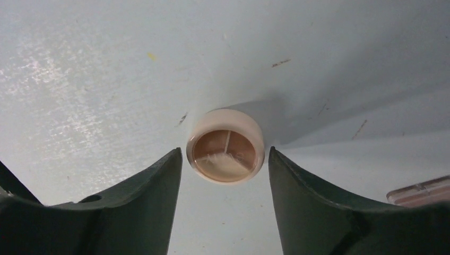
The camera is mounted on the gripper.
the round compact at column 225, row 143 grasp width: 4.7 cm
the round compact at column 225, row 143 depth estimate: 13.9 cm
